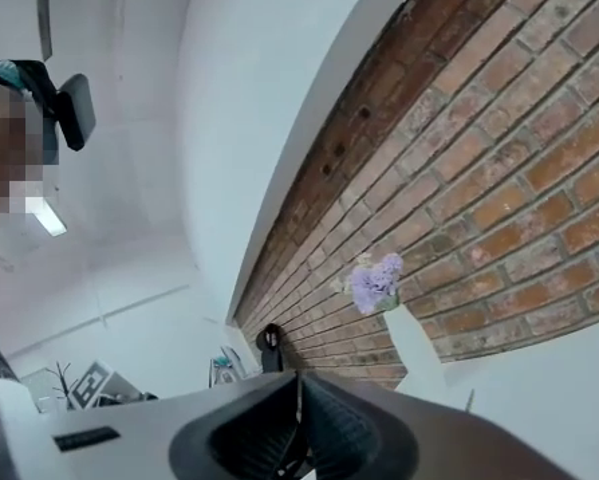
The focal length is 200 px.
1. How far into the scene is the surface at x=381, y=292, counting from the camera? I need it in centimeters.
Estimated at 35.6 centimeters.
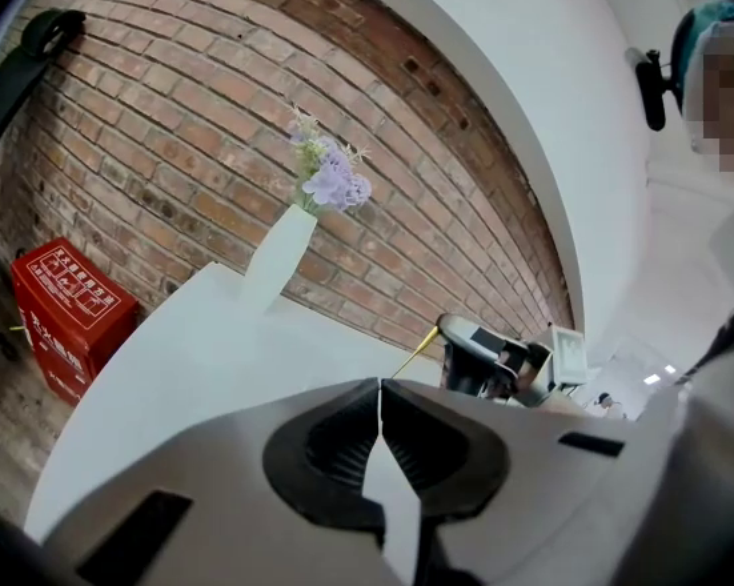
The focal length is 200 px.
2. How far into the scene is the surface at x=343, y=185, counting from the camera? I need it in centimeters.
Estimated at 25.2 centimeters.
